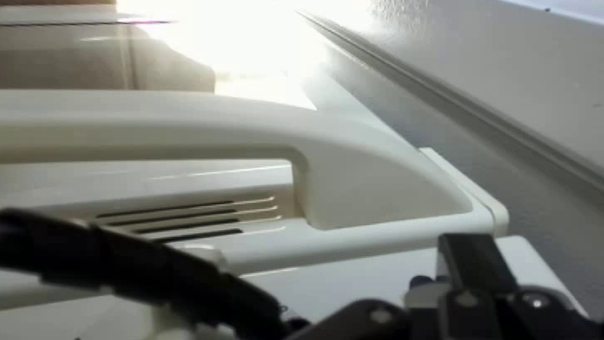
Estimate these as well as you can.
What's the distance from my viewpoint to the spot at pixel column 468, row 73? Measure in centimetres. ~31.1 cm
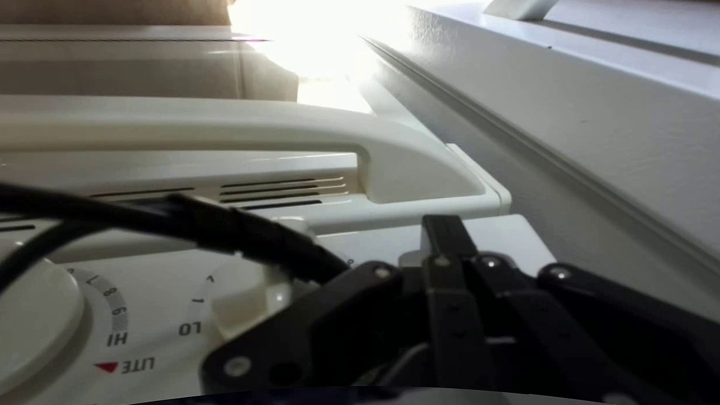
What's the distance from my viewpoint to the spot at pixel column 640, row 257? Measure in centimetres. ~18.8 cm
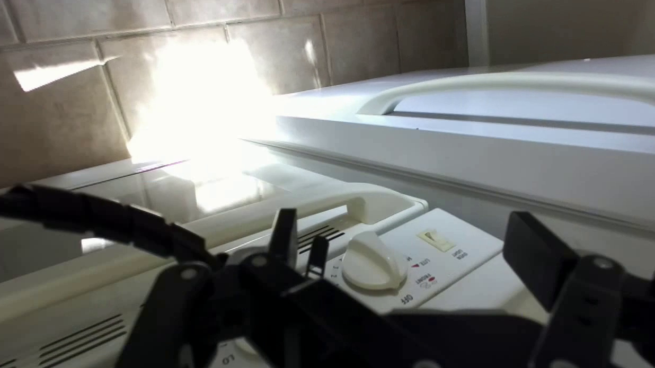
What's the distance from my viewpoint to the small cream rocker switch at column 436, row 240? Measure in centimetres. ~33.9 cm
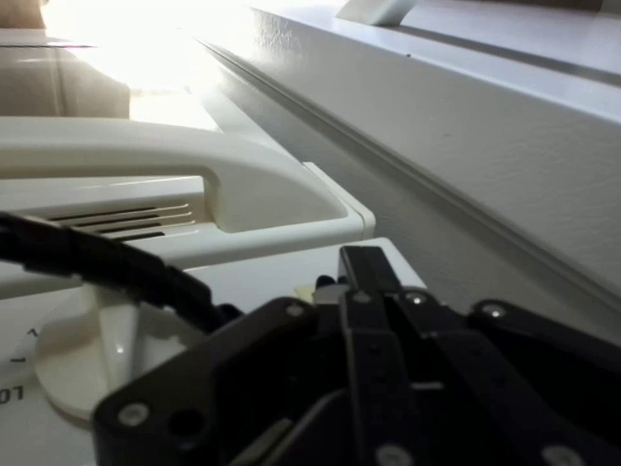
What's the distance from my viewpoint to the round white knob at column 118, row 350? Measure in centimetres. ~12.0 cm
